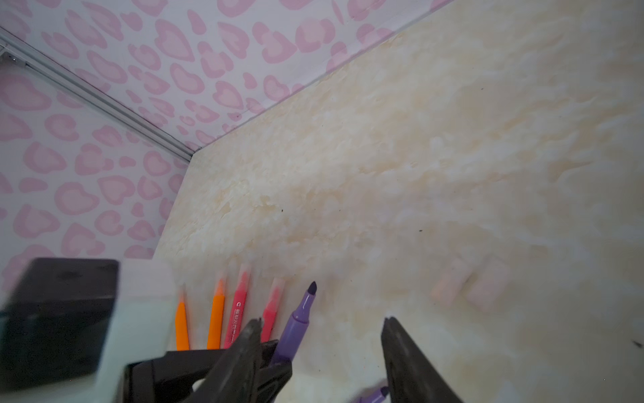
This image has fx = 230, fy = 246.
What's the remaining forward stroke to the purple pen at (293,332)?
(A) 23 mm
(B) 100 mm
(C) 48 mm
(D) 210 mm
C
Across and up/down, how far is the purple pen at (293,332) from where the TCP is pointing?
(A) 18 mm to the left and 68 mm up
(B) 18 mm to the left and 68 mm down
B
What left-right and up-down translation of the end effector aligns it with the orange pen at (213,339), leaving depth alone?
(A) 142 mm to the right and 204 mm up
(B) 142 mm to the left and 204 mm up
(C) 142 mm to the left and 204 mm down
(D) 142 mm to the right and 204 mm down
C
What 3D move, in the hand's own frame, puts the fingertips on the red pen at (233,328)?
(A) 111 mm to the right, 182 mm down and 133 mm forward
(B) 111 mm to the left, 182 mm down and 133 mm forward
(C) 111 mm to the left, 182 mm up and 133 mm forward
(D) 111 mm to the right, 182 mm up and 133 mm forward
B
